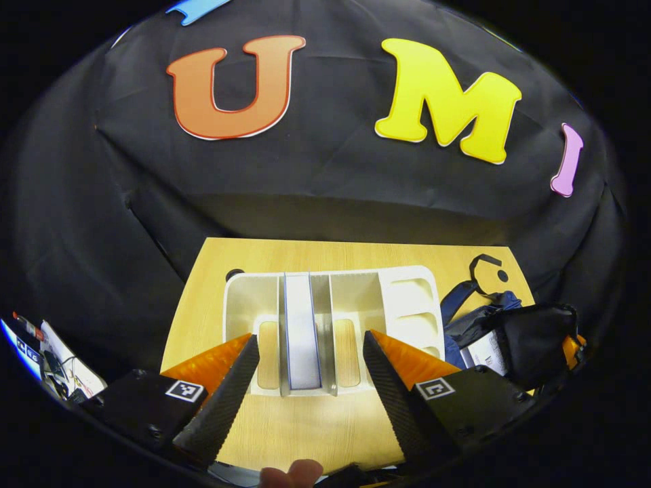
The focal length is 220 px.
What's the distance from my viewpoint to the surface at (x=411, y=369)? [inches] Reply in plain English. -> Along the camera's viewing axis, the surface at (x=411, y=369) is 3.5 inches out.
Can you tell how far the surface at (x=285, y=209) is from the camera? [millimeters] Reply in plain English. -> The camera is separated from the surface at (x=285, y=209) by 495 millimeters.
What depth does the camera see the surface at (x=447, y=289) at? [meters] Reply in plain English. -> The surface at (x=447, y=289) is at a depth of 0.518 meters.
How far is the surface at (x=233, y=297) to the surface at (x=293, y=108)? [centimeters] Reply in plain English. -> distance from the surface at (x=233, y=297) to the surface at (x=293, y=108) is roughly 37.6 centimeters
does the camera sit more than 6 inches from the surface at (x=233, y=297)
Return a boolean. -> true
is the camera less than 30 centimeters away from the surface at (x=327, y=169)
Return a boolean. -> false
